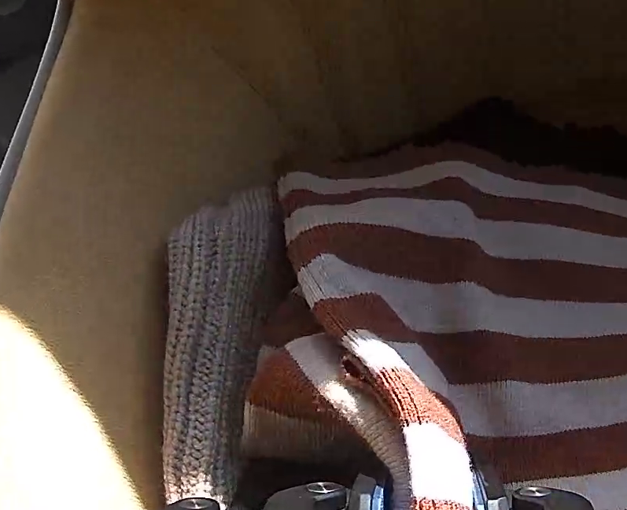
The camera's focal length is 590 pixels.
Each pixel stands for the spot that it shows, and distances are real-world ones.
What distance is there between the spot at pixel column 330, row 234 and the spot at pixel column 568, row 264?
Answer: Just about 8.8 centimetres.
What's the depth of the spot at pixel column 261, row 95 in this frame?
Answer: Estimated at 30.5 centimetres.
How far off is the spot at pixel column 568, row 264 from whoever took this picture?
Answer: Close to 19.5 centimetres.
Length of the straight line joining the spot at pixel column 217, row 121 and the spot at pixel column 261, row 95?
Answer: Straight line: 4.5 centimetres.
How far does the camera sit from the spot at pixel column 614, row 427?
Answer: 15.2 centimetres.
